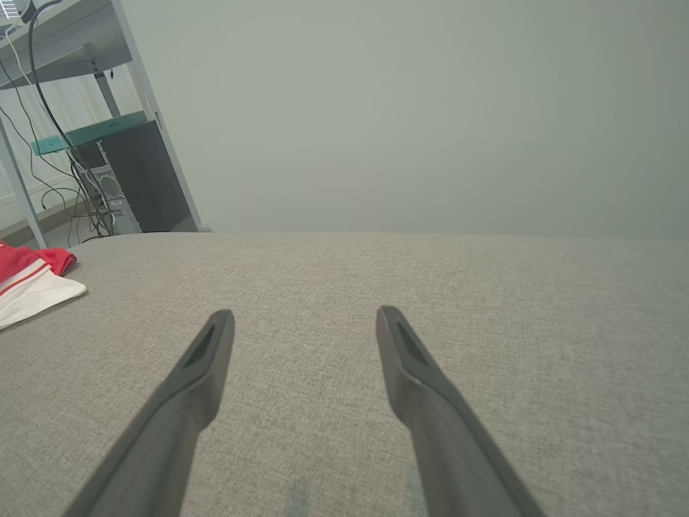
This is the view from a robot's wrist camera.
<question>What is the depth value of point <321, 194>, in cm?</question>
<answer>69.4 cm</answer>
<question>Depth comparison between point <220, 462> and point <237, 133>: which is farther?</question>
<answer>Point <237, 133></answer>
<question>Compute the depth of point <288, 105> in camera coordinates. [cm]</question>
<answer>63.3 cm</answer>
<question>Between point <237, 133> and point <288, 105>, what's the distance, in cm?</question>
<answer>13.1 cm</answer>
